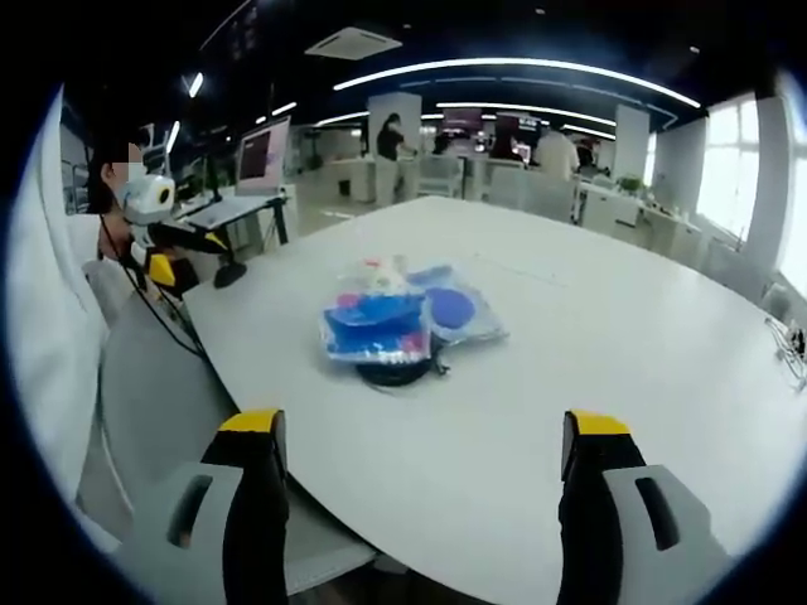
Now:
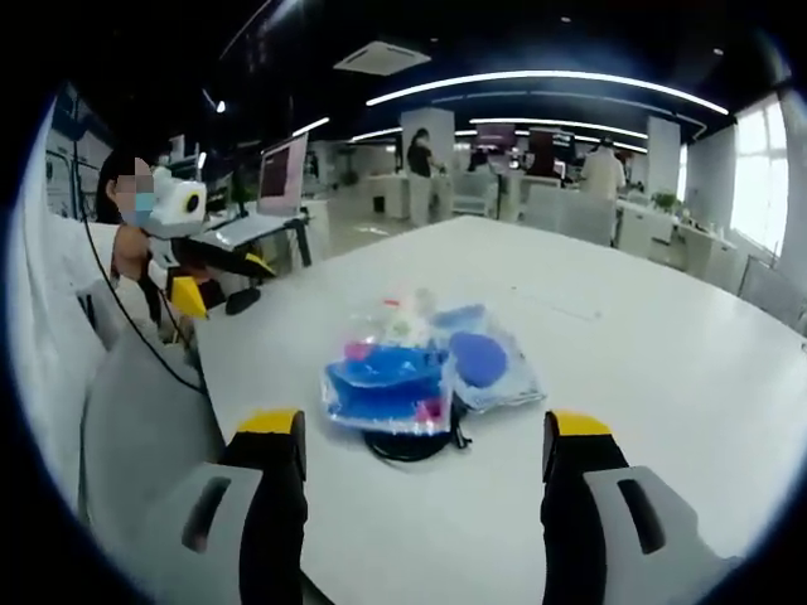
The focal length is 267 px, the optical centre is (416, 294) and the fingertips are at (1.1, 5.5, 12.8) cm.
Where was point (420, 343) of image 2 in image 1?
[399, 293]
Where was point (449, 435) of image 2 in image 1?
[430, 363]
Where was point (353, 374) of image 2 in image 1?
[347, 317]
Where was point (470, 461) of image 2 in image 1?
[450, 385]
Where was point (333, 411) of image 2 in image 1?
[331, 349]
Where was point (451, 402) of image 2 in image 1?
[430, 336]
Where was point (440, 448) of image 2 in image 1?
[423, 373]
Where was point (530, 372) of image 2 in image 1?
[495, 317]
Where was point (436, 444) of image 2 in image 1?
[420, 370]
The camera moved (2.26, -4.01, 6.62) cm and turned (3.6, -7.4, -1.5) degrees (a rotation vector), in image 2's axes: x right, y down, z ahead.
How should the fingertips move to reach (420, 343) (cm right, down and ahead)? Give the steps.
Match in image 1: (399, 293)
Lens distortion: small
Without the rotation = (399, 293) rotated by (-3.6, 7.4, 1.5) degrees = (433, 310)
Disparity in y = 310 − 343 = -33 px
Pixels from centre = 310 − 294 = 16 px
Depth = (focal length × move down − pixels from centre × move ahead) / disparity = (267 × (-4.01) − 16 × 6.62) / (-33) = (-1070.67 − 105.92) / (-33) = -1176.59 / (-33) = 35.7 cm
Right of the camera = (x − centre x) × depth / focal length = (420 − 416) × 35.7 / 267 = 0.5 cm
Down from the camera = (y − centre y) × depth / focal length = (343 − 294) × 35.7 / 267 = 6.6 cm
Offset = (right, down, depth) − fingertips = (0.5, 6.6, 35.7) − (1.1, 5.5, 12.8) = (-0.6, 1.1, 22.9) cm
Is that point where the fingertips would close? no
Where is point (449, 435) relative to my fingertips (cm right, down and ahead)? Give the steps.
Match in image 1: (430, 363)
Lens distortion: too large to triangulate
Estimated depth ≈ 24.7 cm
Right of the camera ≈ 3.4 cm
Down from the camera ≈ 14.5 cm
Offset = (right, down, depth) − fingertips = (3.4, 14.5, 24.7) − (1.1, 5.5, 12.8) = (2.3, 9.0, 11.9) cm
Is that point where the fingertips would close? no
